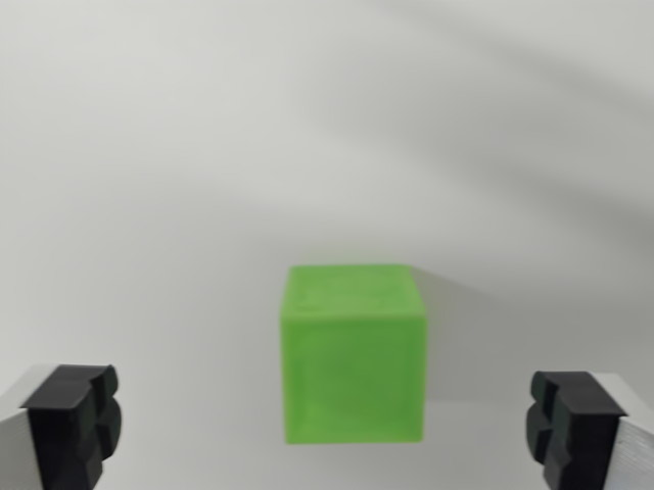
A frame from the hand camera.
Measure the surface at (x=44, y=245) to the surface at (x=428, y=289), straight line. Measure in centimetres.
17.1 centimeters
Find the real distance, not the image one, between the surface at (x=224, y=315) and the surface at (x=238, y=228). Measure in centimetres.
4.2 centimeters
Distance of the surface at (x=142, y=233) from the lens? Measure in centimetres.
22.6 centimeters
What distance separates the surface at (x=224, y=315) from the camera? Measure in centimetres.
23.7 centimeters
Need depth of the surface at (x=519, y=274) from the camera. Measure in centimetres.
23.1 centimeters
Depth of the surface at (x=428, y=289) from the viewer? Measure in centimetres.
23.3 centimeters
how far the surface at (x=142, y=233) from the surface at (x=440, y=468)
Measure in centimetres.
18.2 centimeters
